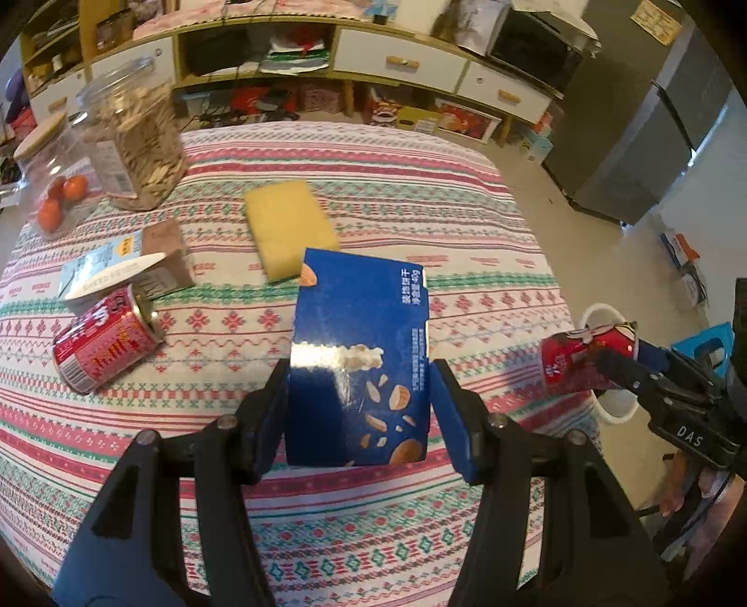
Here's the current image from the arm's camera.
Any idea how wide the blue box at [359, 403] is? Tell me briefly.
5.5 centimetres
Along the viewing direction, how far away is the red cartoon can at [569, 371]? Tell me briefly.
16.0 centimetres from the camera.
